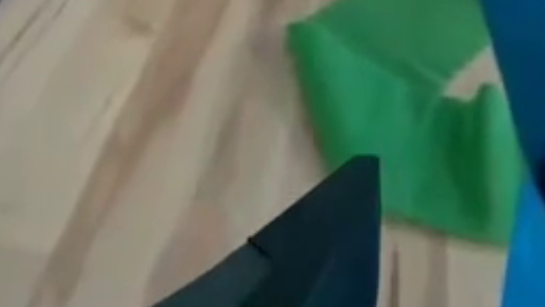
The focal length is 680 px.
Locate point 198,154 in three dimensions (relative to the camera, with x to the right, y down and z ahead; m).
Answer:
(-0.035, 0.000, 0.363)

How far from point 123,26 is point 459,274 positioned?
244mm

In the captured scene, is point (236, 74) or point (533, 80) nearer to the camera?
point (533, 80)

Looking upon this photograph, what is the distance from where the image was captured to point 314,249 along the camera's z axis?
0.247 ft

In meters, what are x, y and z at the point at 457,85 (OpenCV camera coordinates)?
(0.113, -0.041, 0.406)

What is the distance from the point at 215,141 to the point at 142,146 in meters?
0.036

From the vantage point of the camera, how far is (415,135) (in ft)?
1.219

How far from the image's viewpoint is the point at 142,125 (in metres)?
0.376

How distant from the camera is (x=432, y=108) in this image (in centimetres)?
38.8

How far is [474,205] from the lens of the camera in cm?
34.5

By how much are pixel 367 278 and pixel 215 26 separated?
35.3cm

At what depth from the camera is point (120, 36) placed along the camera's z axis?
419 mm

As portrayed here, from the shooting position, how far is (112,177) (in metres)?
0.353

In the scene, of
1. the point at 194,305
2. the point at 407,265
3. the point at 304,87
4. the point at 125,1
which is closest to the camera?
the point at 194,305

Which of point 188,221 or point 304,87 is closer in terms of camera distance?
point 188,221

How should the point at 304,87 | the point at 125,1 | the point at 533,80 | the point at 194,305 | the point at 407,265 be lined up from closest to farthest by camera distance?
the point at 194,305 → the point at 533,80 → the point at 407,265 → the point at 304,87 → the point at 125,1

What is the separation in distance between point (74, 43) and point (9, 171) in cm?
9.4

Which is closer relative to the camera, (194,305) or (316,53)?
(194,305)

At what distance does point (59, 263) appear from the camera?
322mm

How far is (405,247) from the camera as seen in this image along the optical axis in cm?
33.0

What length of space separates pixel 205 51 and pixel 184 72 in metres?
0.022

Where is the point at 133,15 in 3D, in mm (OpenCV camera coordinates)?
(-83, -85, 433)

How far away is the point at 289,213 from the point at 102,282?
246 millimetres
